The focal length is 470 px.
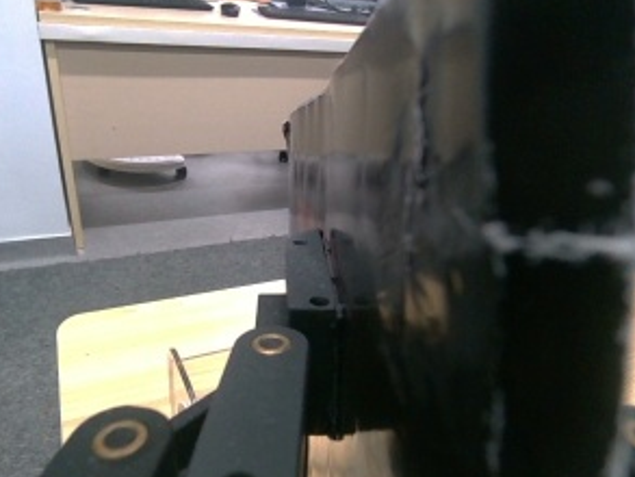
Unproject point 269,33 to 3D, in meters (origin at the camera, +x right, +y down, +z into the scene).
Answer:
(-0.148, -0.625, 1.426)

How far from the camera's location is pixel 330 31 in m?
1.555

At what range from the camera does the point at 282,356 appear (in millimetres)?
72

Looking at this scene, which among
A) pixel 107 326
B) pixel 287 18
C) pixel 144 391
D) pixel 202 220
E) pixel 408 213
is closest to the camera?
pixel 408 213

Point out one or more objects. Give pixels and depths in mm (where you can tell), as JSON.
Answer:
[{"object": "clear rack", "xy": [178, 374]}, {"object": "magazine", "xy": [402, 200], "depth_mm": 64}]

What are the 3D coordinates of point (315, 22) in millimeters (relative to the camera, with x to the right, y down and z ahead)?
(-11, -761, 1660)

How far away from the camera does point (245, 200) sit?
1.959 metres

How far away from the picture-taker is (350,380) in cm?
8.8

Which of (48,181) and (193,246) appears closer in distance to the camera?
(48,181)

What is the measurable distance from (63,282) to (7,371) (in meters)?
0.348

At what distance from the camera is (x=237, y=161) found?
7.487 ft

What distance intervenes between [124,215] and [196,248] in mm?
335

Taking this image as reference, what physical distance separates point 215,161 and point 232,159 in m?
0.091

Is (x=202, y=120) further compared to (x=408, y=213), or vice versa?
(x=202, y=120)

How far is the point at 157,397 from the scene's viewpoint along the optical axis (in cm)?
40.9

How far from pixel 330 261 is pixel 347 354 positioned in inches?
1.17

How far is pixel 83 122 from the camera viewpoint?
4.336ft

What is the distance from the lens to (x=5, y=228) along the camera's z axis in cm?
137.1
